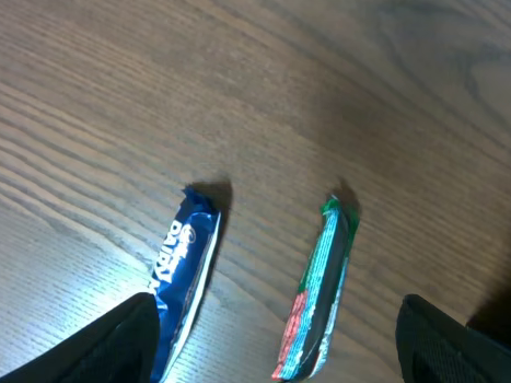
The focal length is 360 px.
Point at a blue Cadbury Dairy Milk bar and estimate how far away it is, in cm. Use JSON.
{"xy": [183, 260], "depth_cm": 24.0}
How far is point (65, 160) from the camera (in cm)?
26.1
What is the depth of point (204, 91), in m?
0.27
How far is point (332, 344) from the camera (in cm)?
27.0
